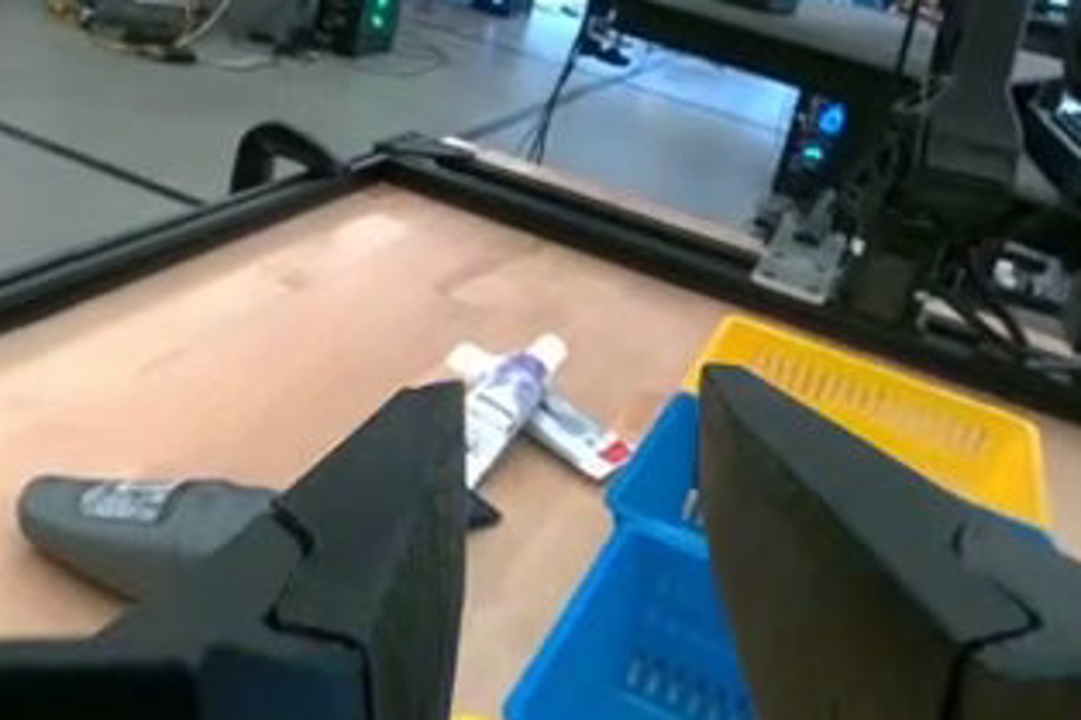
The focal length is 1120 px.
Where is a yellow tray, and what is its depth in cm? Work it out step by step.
Location: (948, 435)
Opposite edges: (712, 347), (1042, 477)
Size in the image = √((1042 − 712)² + (477 − 347)²) = 355 px
Actual size ≈ 15.8 cm
Distance = focal length × actual size / size in the image = 1120 × 15.8 / 355 = 49.8 cm
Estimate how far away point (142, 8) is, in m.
4.87
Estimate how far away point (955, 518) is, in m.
0.07
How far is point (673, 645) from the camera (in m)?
0.36
